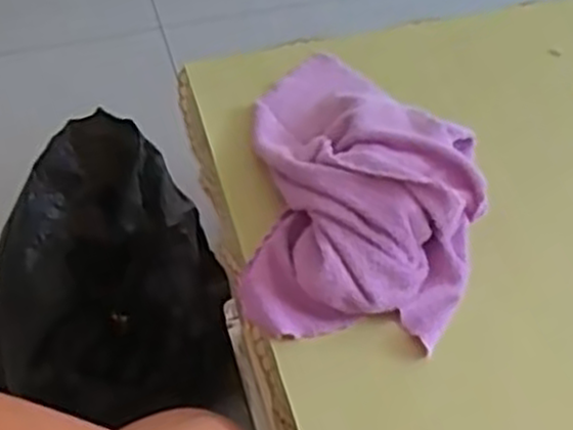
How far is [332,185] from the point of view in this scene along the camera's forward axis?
53.6 cm

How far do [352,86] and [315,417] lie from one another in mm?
301

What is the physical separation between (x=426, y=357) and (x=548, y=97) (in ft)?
0.940

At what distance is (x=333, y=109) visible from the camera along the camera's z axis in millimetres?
631

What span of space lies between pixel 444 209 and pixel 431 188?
0.053 feet

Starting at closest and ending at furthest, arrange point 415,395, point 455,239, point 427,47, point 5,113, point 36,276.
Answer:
1. point 415,395
2. point 455,239
3. point 427,47
4. point 36,276
5. point 5,113

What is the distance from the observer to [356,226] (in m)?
0.516

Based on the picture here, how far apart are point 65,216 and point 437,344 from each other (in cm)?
61.8

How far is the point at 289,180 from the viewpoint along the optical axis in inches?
22.20

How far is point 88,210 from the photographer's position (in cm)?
102.3

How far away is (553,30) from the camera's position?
28.45 inches

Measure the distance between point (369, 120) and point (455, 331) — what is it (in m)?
0.170

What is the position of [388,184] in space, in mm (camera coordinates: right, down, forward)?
(68, -20, 527)

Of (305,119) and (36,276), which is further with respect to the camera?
(36,276)

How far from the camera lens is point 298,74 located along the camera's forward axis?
671mm

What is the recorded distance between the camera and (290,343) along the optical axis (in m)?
0.503

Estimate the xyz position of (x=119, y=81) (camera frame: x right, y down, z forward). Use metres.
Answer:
(-0.322, -0.257, 1.530)

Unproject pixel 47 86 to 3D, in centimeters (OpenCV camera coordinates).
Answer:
(-45.1, -24.3, 150.0)

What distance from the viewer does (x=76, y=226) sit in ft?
3.250

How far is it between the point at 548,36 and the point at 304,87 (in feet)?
0.779

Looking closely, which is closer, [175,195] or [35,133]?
[175,195]

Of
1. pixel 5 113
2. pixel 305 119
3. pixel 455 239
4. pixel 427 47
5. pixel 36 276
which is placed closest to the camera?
pixel 455 239

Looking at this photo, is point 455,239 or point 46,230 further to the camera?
point 46,230
